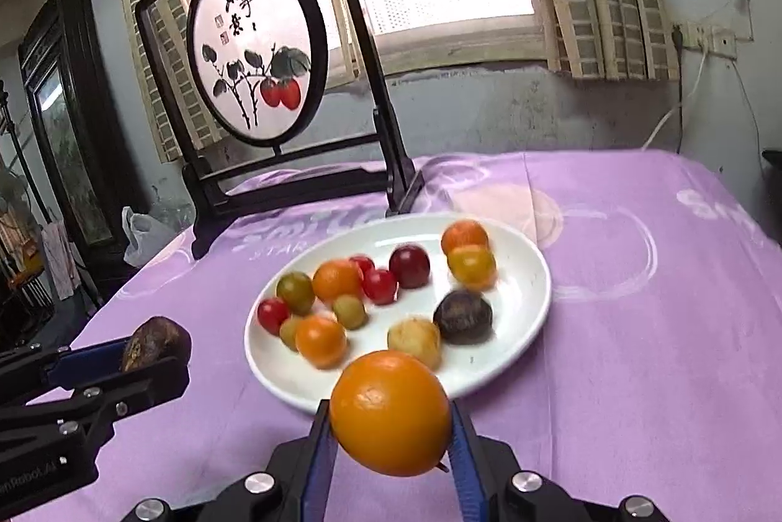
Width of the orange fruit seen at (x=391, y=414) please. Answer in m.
0.036 meters, roughly.
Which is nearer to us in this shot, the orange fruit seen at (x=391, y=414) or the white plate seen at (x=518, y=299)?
The orange fruit, I think.
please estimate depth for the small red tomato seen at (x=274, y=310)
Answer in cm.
Approximately 31.3 centimeters.
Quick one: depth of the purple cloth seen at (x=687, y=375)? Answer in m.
The camera is 0.197 meters from the purple cloth seen at (x=687, y=375).
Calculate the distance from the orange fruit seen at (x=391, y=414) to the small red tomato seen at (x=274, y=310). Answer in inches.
Approximately 9.4 inches.
